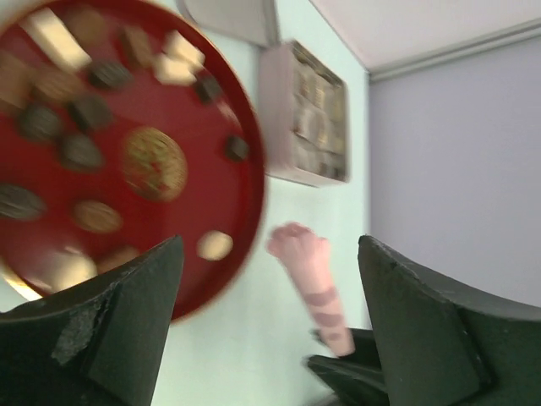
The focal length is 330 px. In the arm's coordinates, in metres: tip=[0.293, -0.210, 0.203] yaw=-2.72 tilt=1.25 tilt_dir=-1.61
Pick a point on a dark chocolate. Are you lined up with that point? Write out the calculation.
Dark chocolate: at (21, 205)
Going straight down, the gripper lands at: (83, 248)
Offset right in the picture ≈ -0.047 m
Offset up in the picture ≈ 0.030 m
Picture right, in the arm's axes = (cos(yaw), sin(yaw)) = (cos(-2.72), sin(-2.72)) = (-0.912, -0.409)
Picture up, in the arm's axes = (-sin(yaw), cos(yaw)) = (0.409, -0.912)
Move = offset right × picture right + offset up × picture up = -0.047 × (-0.912, -0.409) + 0.030 × (0.409, -0.912) = (0.055, -0.008) m
Target = tip + move = (0.293, -0.210) + (0.055, -0.008) = (0.348, -0.218) m
Length of the move = √(0.055² + (-0.008)²) = 0.056 m
Lined up (within 0.02 m)? 0.056 ≥ 0.02, so no
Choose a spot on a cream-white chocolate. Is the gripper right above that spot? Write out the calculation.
Cream-white chocolate: at (46, 29)
Going straight down, the gripper lands at: (83, 248)
Offset right in the picture ≈ -0.043 m
Offset up in the picture ≈ 0.162 m
Picture right, in the arm's axes = (cos(yaw), sin(yaw)) = (cos(-2.72), sin(-2.72)) = (-0.912, -0.409)
Picture up, in the arm's axes = (-sin(yaw), cos(yaw)) = (0.409, -0.912)
Move = offset right × picture right + offset up × picture up = -0.043 × (-0.912, -0.409) + 0.162 × (0.409, -0.912) = (0.105, -0.130) m
Target = tip + move = (0.293, -0.210) + (0.105, -0.130) = (0.398, -0.340) m
Length of the move = √(0.105² + (-0.130)²) = 0.167 m
Lined up (within 0.02 m)? 0.167 ≥ 0.02, so no
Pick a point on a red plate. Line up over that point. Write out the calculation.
Red plate: at (221, 199)
Going straight down, the gripper lands at: (83, 248)
Offset right in the picture ≈ 0.154 m
Offset up in the picture ≈ 0.059 m
Picture right, in the arm's axes = (cos(yaw), sin(yaw)) = (cos(-2.72), sin(-2.72)) = (-0.912, -0.409)
Picture up, in the arm's axes = (-sin(yaw), cos(yaw)) = (0.409, -0.912)
Move = offset right × picture right + offset up × picture up = 0.154 × (-0.912, -0.409) + 0.059 × (0.409, -0.912) = (-0.116, -0.117) m
Target = tip + move = (0.293, -0.210) + (-0.116, -0.117) = (0.177, -0.327) m
Length of the move = √((-0.116)² + (-0.117)²) = 0.165 m
Lined up before the move (within 0.02 m)? 0.165 ≥ 0.02, so no
